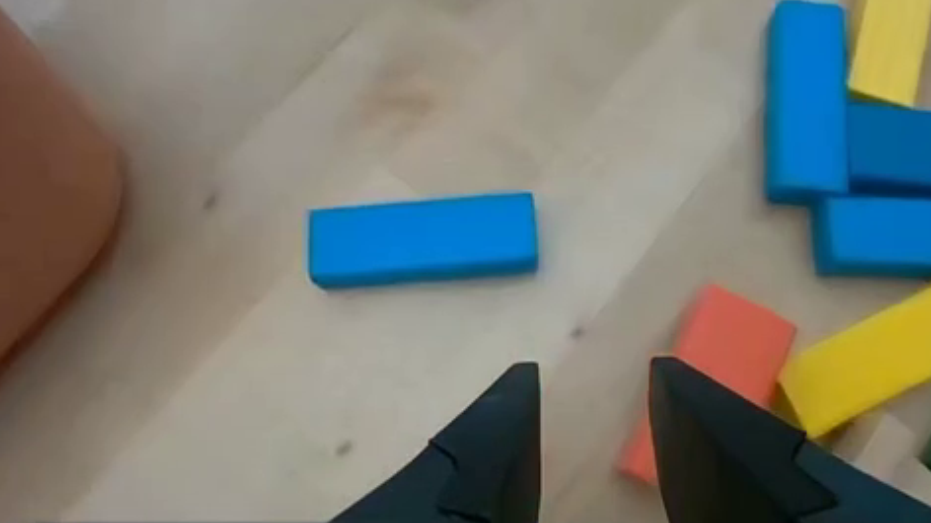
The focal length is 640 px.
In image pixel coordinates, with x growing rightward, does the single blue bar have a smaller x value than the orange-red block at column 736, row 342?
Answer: yes
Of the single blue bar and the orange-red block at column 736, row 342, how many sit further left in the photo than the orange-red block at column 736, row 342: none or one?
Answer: one
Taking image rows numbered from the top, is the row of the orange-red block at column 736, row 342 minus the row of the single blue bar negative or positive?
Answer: positive
